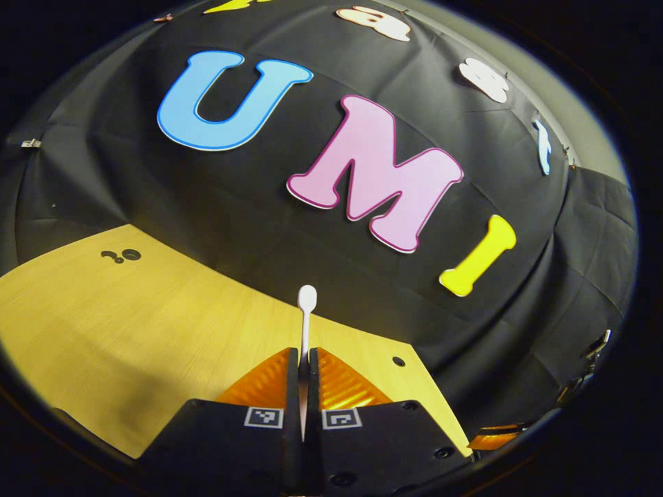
Query: Compute the depth of point (185,335) in camera coordinates. Answer in cm. Round it.
Result: 30 cm
Query: From this vantage point, how far off is point (257,220), in cm? Round it.
Result: 48 cm
Query: Is point (357,153) less than 20 cm from the camera?
Result: no
Query: What's the depth of point (140,172) in this frame, in cm? Round it.
Result: 38 cm
Query: Estimate the camera's range to point (372,232). Answer in cm. Round it.
Result: 51 cm
Query: What's the distance to point (385,235) from the camera position, in cm? Round it.
Result: 51 cm
